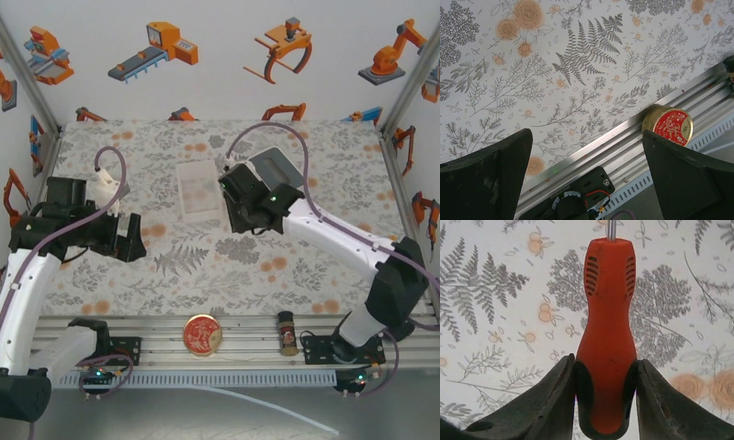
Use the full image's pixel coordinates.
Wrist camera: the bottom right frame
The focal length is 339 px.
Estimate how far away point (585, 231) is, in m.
0.276
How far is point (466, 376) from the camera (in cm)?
31.4
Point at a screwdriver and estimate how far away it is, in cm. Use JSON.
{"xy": [607, 313], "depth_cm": 12.3}
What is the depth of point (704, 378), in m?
0.301
